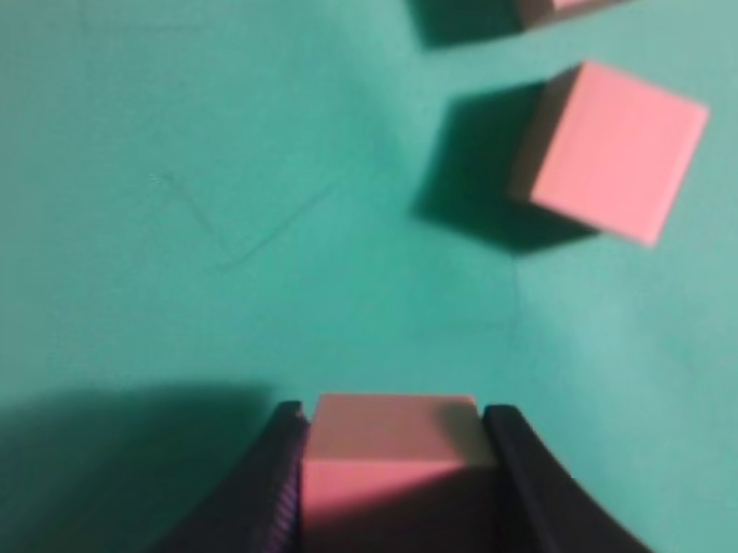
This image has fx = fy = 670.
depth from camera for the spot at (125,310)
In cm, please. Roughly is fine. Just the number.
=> 18
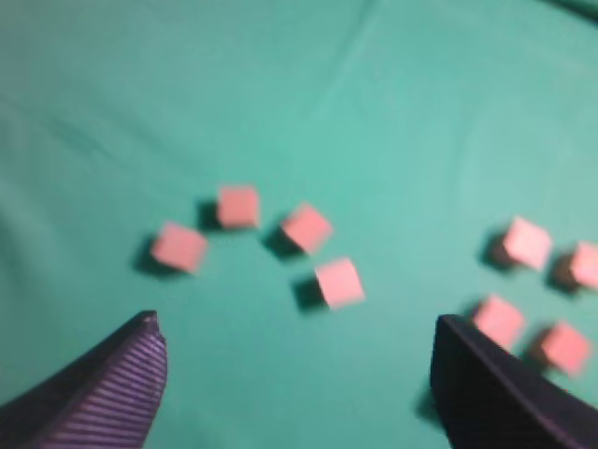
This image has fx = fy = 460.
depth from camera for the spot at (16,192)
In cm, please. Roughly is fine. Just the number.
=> 40
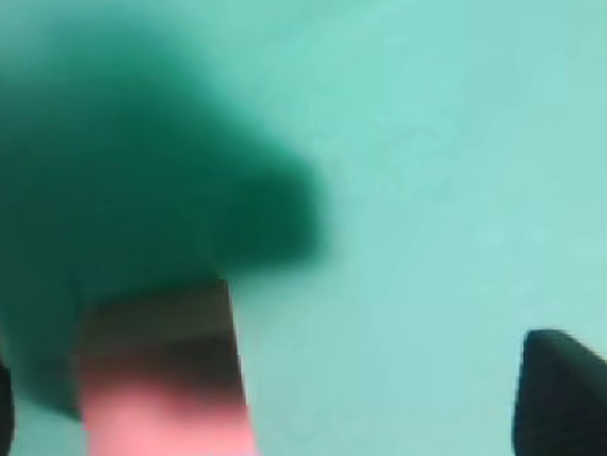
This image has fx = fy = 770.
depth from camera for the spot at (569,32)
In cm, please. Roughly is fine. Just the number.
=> 16
